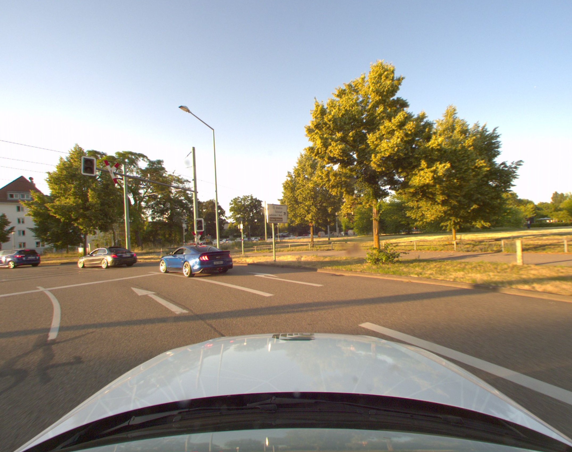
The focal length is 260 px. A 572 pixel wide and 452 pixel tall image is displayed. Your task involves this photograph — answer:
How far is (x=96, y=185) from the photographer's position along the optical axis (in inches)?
994

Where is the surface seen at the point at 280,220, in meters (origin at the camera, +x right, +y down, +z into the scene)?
(-0.32, -0.30, 15.75)

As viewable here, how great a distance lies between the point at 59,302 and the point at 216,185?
43.3 feet

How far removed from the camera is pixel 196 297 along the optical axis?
693 cm

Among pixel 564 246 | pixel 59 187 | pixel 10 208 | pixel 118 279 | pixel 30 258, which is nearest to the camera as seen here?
pixel 118 279

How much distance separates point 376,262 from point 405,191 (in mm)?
3445

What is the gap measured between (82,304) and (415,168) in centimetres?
1204

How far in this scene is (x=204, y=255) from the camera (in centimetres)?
1032

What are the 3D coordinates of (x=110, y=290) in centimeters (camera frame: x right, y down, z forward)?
(-582, 211, 861)

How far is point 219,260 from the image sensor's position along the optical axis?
414 inches

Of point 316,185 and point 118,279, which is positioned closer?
point 118,279

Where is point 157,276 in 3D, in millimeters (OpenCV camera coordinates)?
(-5784, 2241, 11663)

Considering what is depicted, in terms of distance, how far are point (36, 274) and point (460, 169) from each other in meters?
22.6

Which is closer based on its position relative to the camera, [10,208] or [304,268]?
[304,268]

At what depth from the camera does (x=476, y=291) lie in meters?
6.23

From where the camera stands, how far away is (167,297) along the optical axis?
703cm

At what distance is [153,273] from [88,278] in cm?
264

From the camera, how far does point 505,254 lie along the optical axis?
474 inches

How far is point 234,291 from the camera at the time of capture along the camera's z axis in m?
7.39

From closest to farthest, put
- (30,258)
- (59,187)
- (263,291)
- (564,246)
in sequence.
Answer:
(263,291)
(564,246)
(30,258)
(59,187)

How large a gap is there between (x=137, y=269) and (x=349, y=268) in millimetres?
12699

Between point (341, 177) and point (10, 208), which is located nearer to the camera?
point (341, 177)

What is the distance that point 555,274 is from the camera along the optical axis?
24.1 ft
